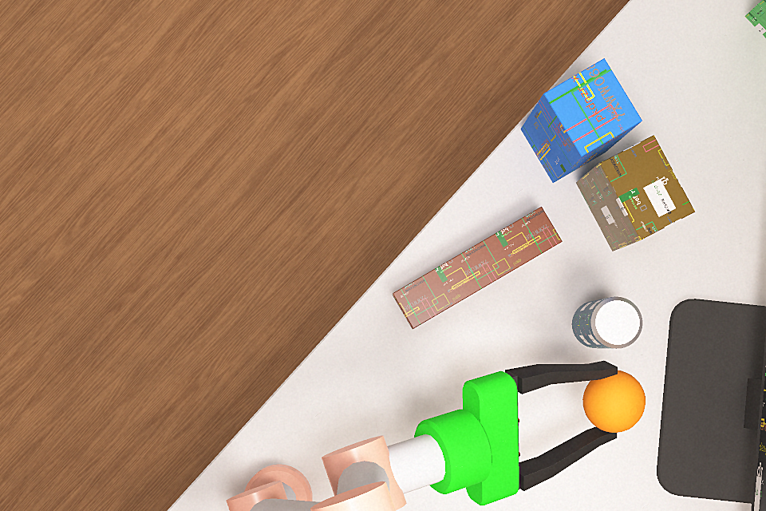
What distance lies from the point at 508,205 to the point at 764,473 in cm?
39.8

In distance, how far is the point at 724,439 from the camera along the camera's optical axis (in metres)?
1.366

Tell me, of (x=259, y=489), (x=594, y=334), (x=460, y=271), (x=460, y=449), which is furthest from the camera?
(x=460, y=271)

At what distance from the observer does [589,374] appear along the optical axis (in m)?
1.155

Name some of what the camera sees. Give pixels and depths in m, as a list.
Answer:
- box (634,194): 1.241 m

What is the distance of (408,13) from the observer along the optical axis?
2.148 meters

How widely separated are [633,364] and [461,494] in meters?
0.242

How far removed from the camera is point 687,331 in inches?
54.10

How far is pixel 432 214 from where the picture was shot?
2123 mm

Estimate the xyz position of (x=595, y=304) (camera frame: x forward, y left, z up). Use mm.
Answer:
(1273, -220, -51)

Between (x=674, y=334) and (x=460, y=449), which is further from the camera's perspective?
(x=674, y=334)

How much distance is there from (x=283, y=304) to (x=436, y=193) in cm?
32.6

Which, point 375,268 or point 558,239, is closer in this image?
point 558,239

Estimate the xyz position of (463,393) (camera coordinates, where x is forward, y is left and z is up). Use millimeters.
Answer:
(1111, -73, -125)

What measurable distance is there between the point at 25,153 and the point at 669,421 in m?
1.263

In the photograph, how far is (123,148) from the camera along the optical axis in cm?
213.0

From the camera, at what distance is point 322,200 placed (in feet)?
6.969

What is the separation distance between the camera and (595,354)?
1382mm
